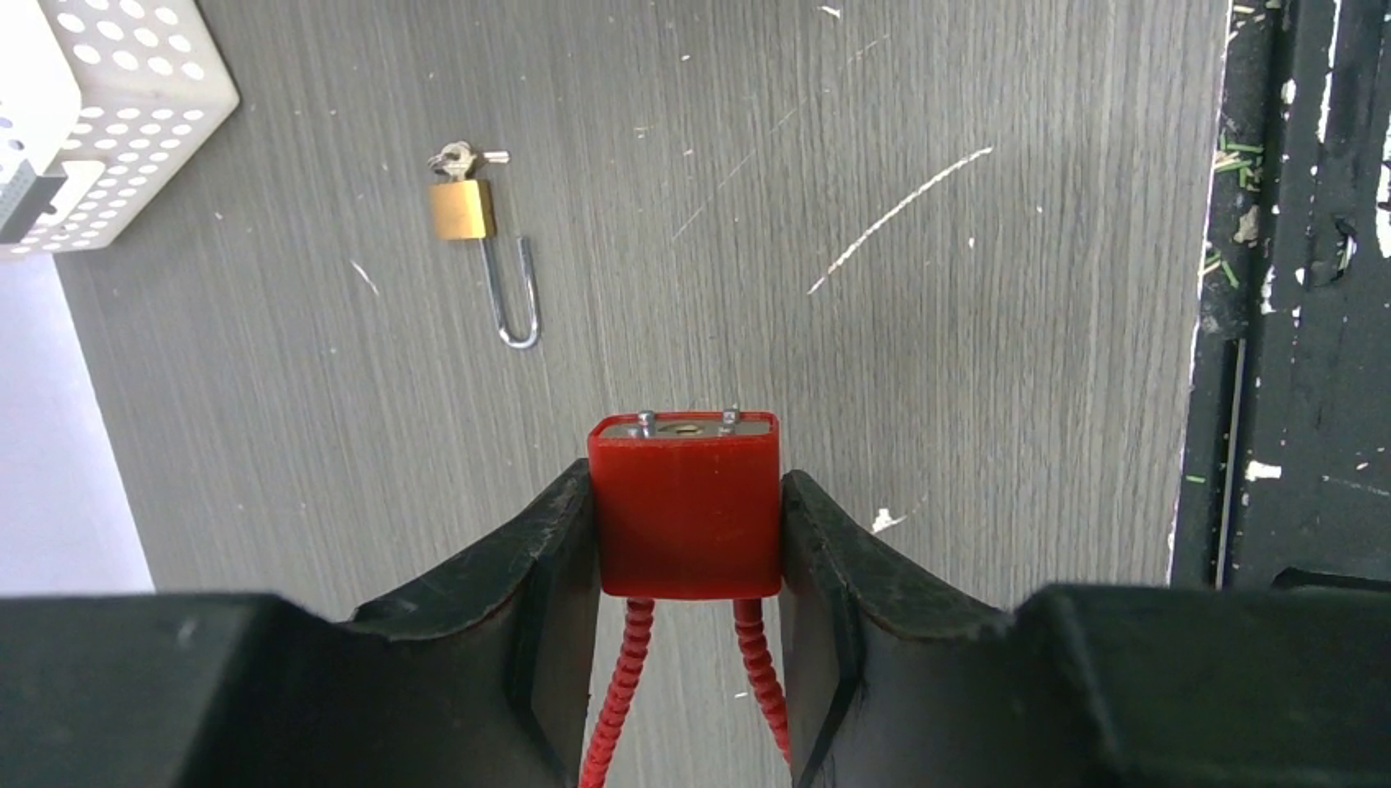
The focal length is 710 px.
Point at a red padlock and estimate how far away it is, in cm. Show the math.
Location: (683, 467)
Opposite edges: (684, 412), (684, 598)
Span in pixels = 598 - 412 = 186 px
Physical span ≈ 3.3 cm
Distance = focal length · physical span / span in pixels = 710 · 3.3 / 186 = 12.6 cm
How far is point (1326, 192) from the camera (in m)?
0.199
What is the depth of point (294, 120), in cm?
37.1
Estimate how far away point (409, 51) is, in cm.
32.6
